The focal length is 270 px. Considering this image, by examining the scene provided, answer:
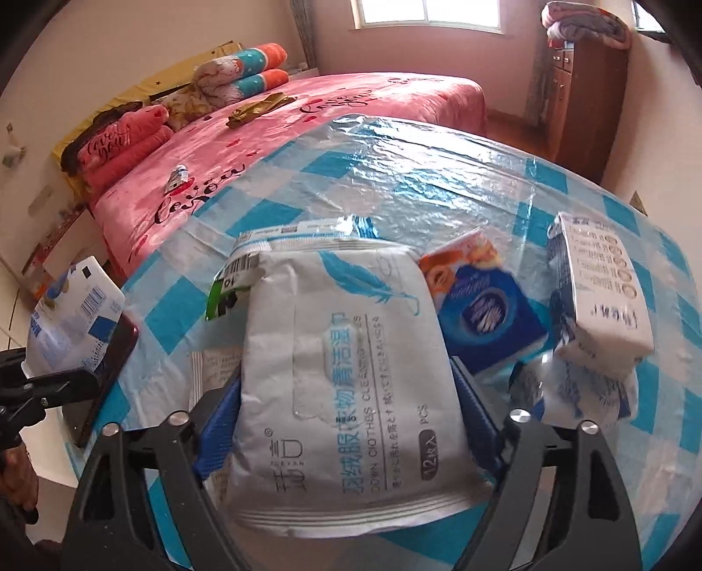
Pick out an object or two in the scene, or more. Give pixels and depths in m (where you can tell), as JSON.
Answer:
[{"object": "blue tissue pack", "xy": [487, 312], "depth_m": 0.124}, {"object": "white tissue pack", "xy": [601, 303]}, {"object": "grey wet-wipe pack", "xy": [347, 365], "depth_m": 0.095}]

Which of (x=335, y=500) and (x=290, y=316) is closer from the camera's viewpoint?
(x=335, y=500)

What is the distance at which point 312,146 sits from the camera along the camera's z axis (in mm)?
316

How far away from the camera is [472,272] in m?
0.138

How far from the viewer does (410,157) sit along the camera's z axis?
0.886 feet

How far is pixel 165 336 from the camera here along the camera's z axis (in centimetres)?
17.1

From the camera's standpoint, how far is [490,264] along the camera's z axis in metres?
0.138

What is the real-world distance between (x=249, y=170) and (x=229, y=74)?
1.787 metres

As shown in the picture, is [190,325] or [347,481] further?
[190,325]

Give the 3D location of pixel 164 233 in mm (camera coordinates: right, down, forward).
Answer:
(-382, -117, 440)

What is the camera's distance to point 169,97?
120.0 cm

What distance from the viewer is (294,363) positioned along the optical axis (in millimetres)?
94

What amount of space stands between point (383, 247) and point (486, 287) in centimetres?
5.9

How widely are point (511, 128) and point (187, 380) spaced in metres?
2.484

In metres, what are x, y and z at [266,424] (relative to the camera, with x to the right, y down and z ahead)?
(-0.029, 0.044, 0.079)

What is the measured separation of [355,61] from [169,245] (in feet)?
9.515

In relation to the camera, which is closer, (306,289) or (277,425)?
(277,425)

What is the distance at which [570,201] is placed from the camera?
8.20 inches
